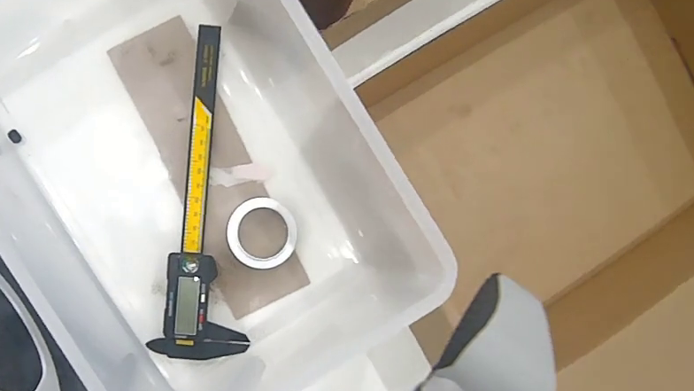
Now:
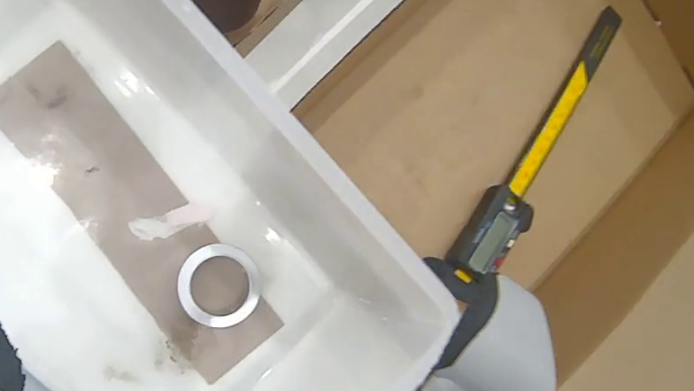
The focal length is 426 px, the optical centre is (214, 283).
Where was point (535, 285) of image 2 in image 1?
[548, 301]
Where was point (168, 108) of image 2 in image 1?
[253, 84]
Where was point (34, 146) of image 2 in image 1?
[140, 92]
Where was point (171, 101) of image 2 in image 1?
[256, 78]
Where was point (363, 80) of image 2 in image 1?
[419, 93]
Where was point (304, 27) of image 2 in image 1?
[377, 41]
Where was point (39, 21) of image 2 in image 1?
out of view
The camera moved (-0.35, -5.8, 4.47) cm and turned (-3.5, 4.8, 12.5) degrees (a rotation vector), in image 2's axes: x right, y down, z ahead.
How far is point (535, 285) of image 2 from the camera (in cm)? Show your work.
In image 1: (548, 301)
Lens distortion: too large to triangulate
Estimated depth ≈ 29.3 cm
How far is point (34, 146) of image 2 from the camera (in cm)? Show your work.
In image 1: (140, 92)
Lens distortion: small
With the camera's turn undone = (140, 92) rotated by (3.5, -4.8, -12.5) degrees = (55, 81)
Shift in y = 81 − 146 = -65 px
Pixels from centre = 81 − 283 = -202 px
Depth = (focal length × move down − pixels from centre × move ahead) / shift = (426 × (-5.8) − (-202) × 4.47) / (-65) = (-2470.8 − (-902.94)) / (-65) = -1567.86 / (-65) = 24.1 cm
